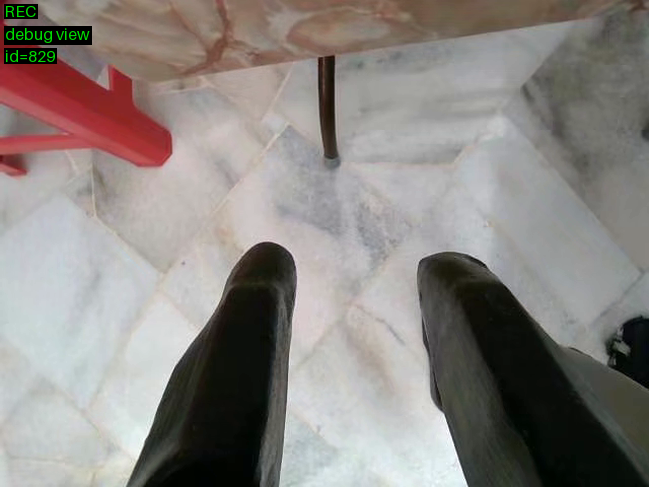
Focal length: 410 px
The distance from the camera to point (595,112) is 60 cm.
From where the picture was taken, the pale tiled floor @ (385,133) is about 65 cm away.
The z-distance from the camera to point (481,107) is 63 cm.
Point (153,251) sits 70 cm from the camera.
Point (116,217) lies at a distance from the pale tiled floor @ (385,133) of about 48 cm.
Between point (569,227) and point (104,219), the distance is 76 cm.
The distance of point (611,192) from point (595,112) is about 12 cm.
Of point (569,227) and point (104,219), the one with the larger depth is point (104,219).
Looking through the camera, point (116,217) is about 71 cm away.
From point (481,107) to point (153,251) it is 58 cm.
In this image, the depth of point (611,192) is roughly 60 cm.
